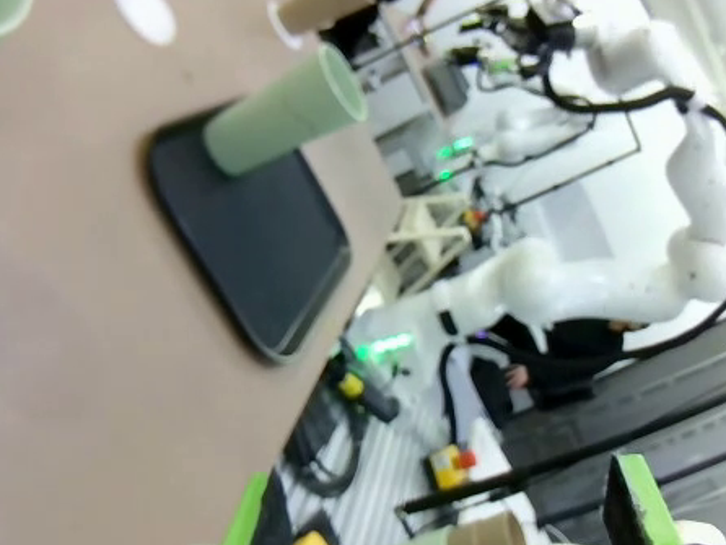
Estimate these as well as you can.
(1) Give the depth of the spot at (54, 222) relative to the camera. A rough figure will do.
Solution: 387 mm.
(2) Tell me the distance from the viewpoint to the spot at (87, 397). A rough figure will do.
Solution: 361 mm.
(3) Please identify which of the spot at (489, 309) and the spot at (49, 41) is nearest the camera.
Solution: The spot at (49, 41).
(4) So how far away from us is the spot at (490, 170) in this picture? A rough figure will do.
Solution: 2417 mm.
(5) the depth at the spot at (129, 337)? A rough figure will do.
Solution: 419 mm.
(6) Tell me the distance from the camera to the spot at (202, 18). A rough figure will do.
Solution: 710 mm.
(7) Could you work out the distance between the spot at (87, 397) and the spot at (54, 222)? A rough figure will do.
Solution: 128 mm.
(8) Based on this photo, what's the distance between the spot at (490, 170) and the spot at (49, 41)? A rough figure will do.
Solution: 2155 mm.
